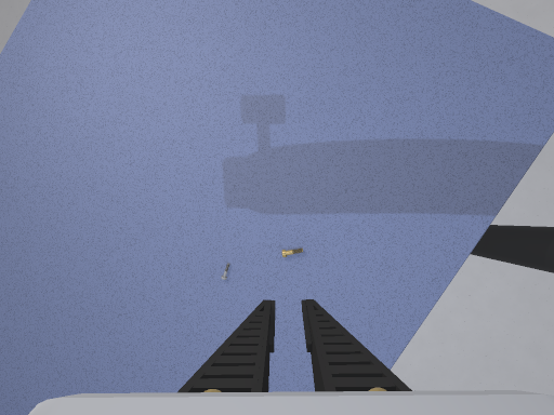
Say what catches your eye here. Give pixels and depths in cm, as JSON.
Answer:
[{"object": "bolt", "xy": [291, 252], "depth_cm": 40.7}]

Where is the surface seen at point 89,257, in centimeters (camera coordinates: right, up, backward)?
(-34.8, -9.3, -47.1)

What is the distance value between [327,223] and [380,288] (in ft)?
0.42

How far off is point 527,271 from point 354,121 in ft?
3.26

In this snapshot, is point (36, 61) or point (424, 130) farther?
point (36, 61)

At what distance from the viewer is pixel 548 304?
0.90m

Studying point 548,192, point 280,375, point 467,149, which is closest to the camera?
point 467,149

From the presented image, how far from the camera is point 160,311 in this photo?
446mm

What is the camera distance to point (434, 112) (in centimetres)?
39.5

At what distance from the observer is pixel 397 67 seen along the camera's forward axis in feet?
1.33

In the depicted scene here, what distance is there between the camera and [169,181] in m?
0.46

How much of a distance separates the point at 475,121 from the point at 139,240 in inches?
23.09

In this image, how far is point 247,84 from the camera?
44.1 cm

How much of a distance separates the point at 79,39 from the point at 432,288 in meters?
0.77

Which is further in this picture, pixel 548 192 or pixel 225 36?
pixel 548 192

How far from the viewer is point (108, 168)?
1.554 feet

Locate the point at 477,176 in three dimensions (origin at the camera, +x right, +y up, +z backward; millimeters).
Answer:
(302, 46, -382)

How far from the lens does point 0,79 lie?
51.9 centimetres
